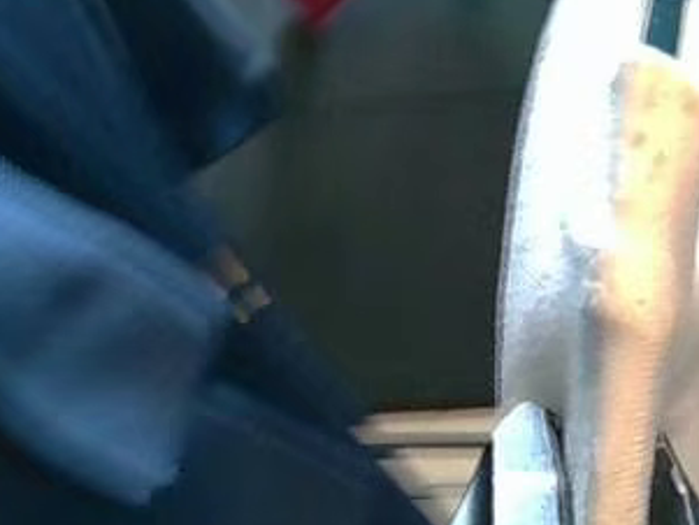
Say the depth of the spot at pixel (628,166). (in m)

Approx. 0.075 meters.

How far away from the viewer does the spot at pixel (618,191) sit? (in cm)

Approx. 7.5 centimeters.

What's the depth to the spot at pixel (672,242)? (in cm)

Approx. 7.5 centimeters.

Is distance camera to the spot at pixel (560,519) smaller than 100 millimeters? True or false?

True.

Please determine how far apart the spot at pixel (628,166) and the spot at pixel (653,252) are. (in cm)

Approx. 0.7 centimeters.

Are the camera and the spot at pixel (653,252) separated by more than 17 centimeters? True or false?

False.

